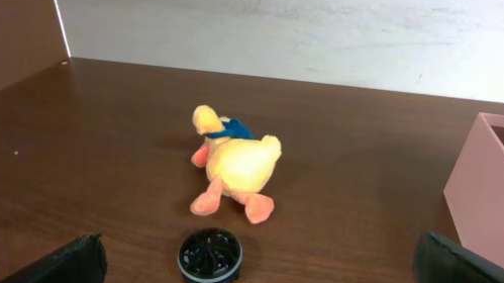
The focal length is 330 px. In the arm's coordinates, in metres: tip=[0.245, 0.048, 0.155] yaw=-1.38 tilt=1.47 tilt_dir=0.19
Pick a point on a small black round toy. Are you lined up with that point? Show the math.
Small black round toy: pixel (210, 257)
Where the gripper would land if lowered vertically: below the image
Error right in the image: about -0.035 m
Error up in the image: about 0.104 m
Image right, in the arm's axes = (cos(yaw), sin(yaw)) = (cos(-1.38), sin(-1.38)) = (0.190, -0.982)
Image up, in the arm's axes = (-sin(yaw), cos(yaw)) = (0.982, 0.190)
Move = error right * image right + error up * image up = -0.035 * (0.190, -0.982) + 0.104 * (0.982, 0.190) = (0.095, 0.054) m
New position = tip + move = (0.245, 0.048) + (0.095, 0.054) = (0.340, 0.102) m
Length of the move = sqrt(0.095^2 + 0.054^2) = 0.109 m
Lined up (within 0.02 m)? 0.109 >= 0.02, so no
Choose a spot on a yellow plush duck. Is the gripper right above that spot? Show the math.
Yellow plush duck: pixel (236, 158)
Where the gripper would land if lowered vertically: below the image
Error right in the image: about -0.021 m
Error up in the image: about 0.199 m
Image right, in the arm's axes = (cos(yaw), sin(yaw)) = (cos(-1.38), sin(-1.38)) = (0.190, -0.982)
Image up, in the arm's axes = (-sin(yaw), cos(yaw)) = (0.982, 0.190)
Move = error right * image right + error up * image up = -0.021 * (0.190, -0.982) + 0.199 * (0.982, 0.190) = (0.191, 0.058) m
New position = tip + move = (0.245, 0.048) + (0.191, 0.058) = (0.436, 0.106) m
Length of the move = sqrt(0.191^2 + 0.058^2) = 0.200 m
Lined up (within 0.02 m)? 0.200 >= 0.02, so no
